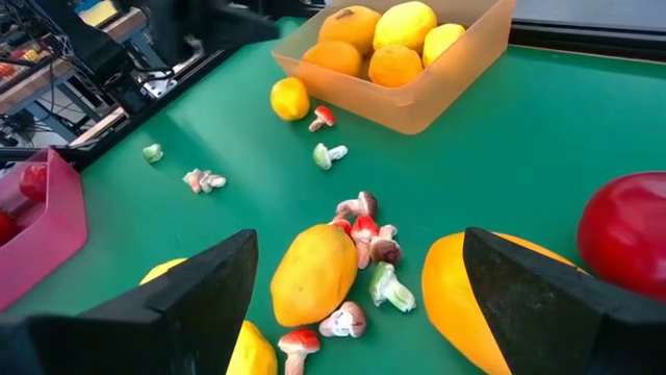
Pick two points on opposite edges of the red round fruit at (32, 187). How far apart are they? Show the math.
True span: about 5.9 cm
Opposite edges: (32, 165), (32, 200)
Span in pixels = 200 - 165 = 35 px
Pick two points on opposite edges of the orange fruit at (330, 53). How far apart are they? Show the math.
True span: about 6.7 cm
Opposite edges: (312, 47), (361, 63)
Span in pixels = sqrt((361 - 312)^2 + (63 - 47)^2) = 52 px
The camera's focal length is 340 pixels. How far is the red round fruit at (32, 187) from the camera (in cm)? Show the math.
Distance = focal length * true span / span in pixels = 340 * 5.9 / 35 = 57.3 cm
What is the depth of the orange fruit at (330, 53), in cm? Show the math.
Distance = focal length * true span / span in pixels = 340 * 6.7 / 52 = 43.8 cm
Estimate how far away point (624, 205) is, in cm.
18.3
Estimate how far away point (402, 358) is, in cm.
22.4
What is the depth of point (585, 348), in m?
0.06
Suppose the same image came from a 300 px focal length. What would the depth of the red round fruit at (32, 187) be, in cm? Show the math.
Distance = focal length * true span / span in pixels = 300 * 5.9 / 35 = 50.6 cm
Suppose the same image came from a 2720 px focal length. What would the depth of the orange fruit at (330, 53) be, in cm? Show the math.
Distance = focal length * true span / span in pixels = 2720 * 6.7 / 52 = 350.5 cm
